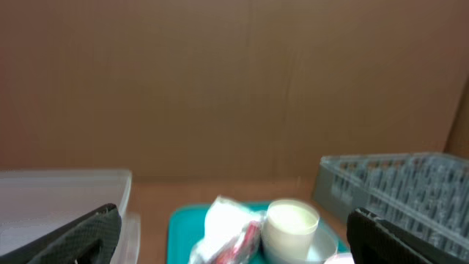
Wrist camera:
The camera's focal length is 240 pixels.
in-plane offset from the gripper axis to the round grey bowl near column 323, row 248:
right 14.4 cm and down 26.8 cm
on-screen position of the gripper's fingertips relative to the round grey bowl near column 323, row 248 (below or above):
above
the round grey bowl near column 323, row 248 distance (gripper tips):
36.0 cm
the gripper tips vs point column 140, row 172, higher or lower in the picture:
lower
